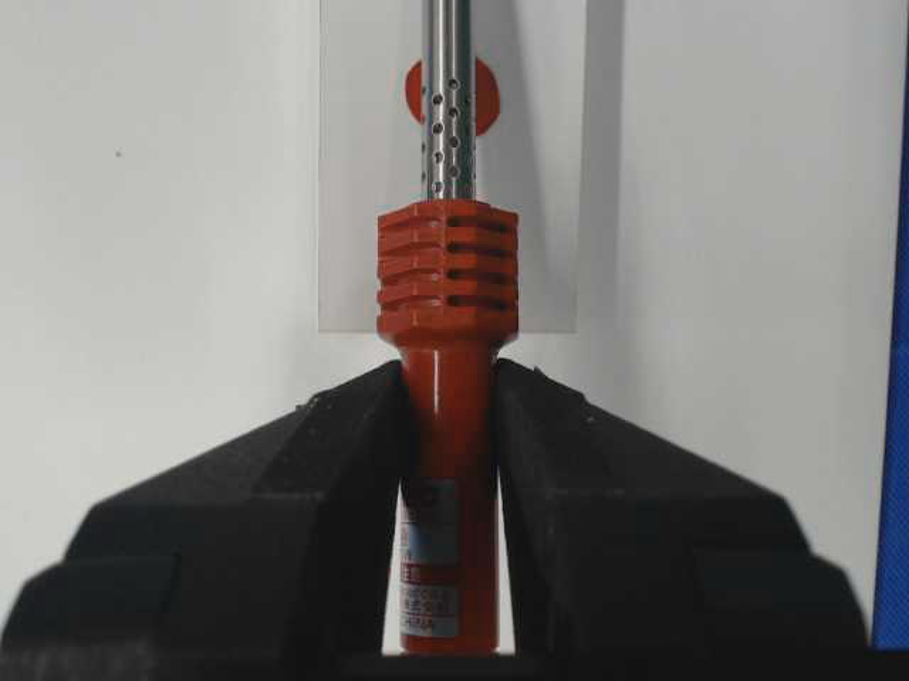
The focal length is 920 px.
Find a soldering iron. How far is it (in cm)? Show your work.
Location: (448, 305)
Edges: (378, 327), (519, 327)
Size in the image = 519 - 378 = 141 px
Actual size ~ 2.4 cm
Distance = focal length * actual size / size in the image = 920 * 2.4 / 141 = 15.7 cm
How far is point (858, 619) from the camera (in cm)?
7.1
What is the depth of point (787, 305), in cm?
22.4
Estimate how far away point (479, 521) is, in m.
0.150
